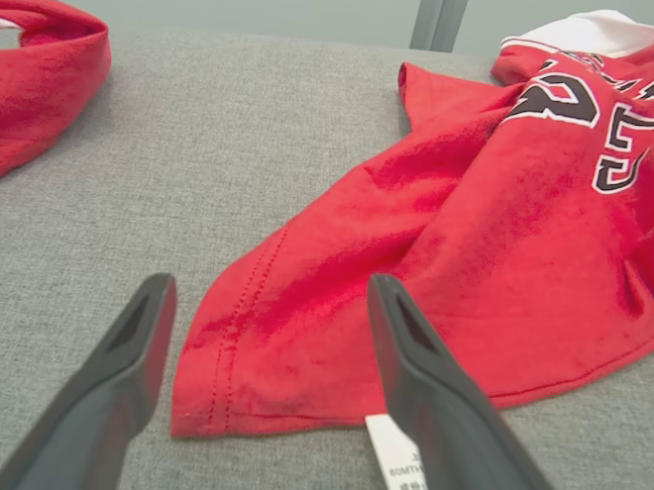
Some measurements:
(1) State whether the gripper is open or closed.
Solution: The gripper is open.
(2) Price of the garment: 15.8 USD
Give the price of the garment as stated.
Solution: 15.8 USD
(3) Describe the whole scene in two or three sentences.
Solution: A red garment with black-and-white lettering and a white part at its far end lies on a grey fabric-like surface, with a white printed tag at its near edge. Another piece of red fabric is partly visible at the upper left. Two dark gripper fingers reach in from the bottom of the view.
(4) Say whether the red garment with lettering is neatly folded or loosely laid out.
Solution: Loosely laid out, with wrinkles
(5) i need the depth for the jersey @ [465, 249]
A rough figure will do. Don't use digits.
Solution: Nineteen centimetres
